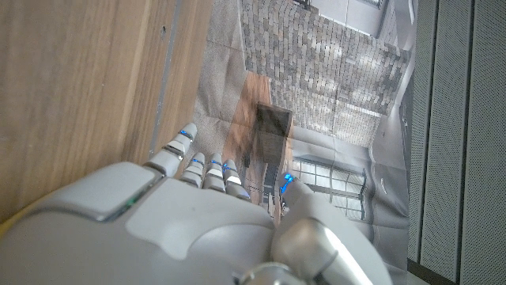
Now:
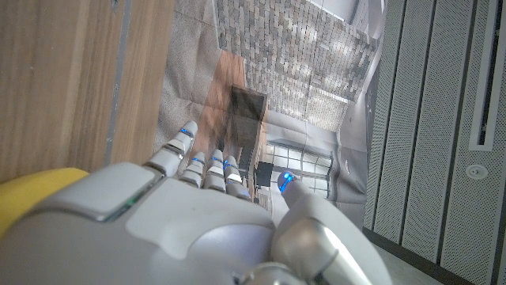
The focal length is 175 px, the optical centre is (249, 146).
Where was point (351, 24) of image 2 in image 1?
[378, 37]
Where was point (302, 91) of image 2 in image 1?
[328, 106]
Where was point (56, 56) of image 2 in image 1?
[120, 76]
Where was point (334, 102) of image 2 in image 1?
[364, 116]
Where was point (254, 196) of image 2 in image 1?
[281, 214]
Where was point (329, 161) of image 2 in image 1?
[361, 178]
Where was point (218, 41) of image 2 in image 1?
[245, 63]
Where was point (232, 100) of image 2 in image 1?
[258, 117]
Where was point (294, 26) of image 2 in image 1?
[318, 44]
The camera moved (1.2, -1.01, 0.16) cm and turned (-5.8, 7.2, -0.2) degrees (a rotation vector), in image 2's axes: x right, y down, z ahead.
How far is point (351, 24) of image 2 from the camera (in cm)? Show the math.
Match in image 1: (378, 37)
Lens distortion: small, but non-square pixels can throw off triangulation
Estimated depth ~ 71.7 cm
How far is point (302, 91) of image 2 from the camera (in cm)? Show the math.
Match in image 1: (328, 106)
Lens distortion: small
With the camera's turn undone = (328, 106) rotated by (5.8, -7.2, 0.2) degrees = (305, 89)
Parallax in x = 305 - 302 = 3 px, too small to triangulate
Estimated depth ~ 64.6 cm
